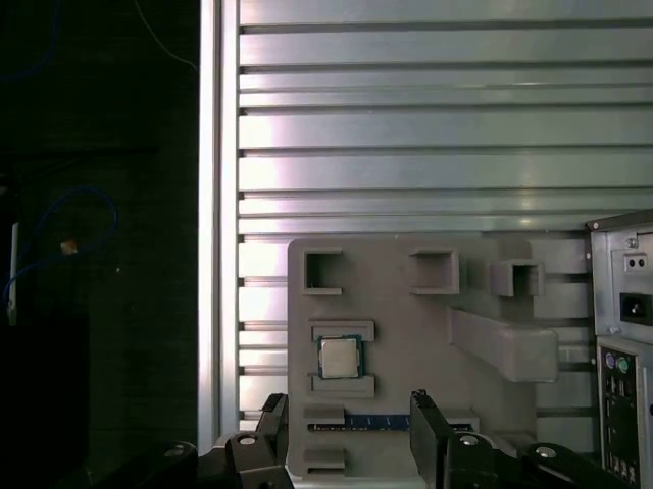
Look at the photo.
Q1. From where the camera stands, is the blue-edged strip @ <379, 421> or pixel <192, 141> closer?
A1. blue-edged strip @ <379, 421>

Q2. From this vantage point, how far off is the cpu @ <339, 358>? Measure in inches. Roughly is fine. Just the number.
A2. 14

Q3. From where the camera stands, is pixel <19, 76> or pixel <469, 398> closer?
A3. pixel <469, 398>

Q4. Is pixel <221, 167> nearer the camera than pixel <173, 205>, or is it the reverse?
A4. pixel <221, 167>

